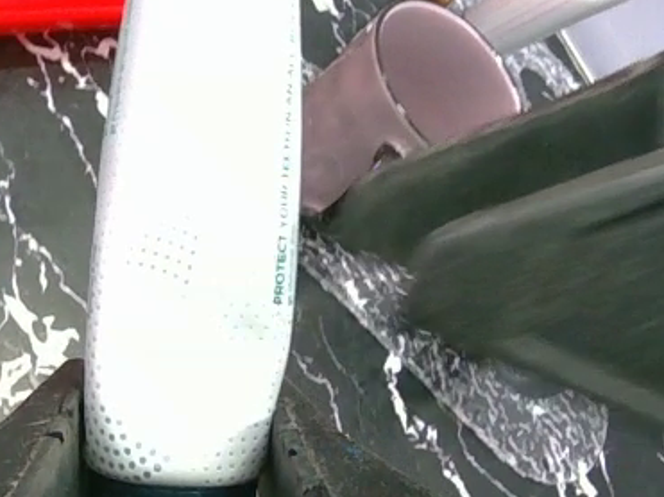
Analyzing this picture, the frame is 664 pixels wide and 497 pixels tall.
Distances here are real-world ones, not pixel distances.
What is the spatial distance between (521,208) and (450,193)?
0.142ft

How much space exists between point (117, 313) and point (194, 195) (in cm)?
2.0

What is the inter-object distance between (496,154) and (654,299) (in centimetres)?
4.8

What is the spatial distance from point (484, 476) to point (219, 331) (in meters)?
0.324

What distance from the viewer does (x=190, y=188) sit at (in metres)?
0.111

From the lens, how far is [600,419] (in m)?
0.480

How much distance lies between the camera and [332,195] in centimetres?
36.3

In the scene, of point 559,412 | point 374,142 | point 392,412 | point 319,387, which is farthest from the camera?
point 559,412

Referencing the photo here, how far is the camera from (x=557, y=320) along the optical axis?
92 millimetres

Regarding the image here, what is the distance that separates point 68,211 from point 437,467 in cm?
21.5

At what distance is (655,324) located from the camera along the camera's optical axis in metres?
0.094

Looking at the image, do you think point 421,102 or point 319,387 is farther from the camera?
point 421,102

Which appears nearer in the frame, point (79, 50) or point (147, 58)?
point (147, 58)

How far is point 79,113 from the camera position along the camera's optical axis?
33.5 centimetres

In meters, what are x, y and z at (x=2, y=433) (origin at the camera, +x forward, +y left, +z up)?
(0.097, 0.044, -0.025)

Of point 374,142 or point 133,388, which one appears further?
point 374,142

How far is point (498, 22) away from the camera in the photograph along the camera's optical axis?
16.68 inches

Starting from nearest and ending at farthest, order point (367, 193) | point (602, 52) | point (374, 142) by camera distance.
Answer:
point (367, 193), point (374, 142), point (602, 52)

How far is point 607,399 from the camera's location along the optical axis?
9.5cm

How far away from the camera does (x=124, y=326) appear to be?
0.108 metres

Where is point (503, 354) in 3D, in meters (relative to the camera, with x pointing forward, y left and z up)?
(0.092, -0.019, -0.012)

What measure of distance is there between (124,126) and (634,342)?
7.3 cm

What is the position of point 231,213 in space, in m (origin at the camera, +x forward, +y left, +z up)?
(0.112, 0.015, 0.005)
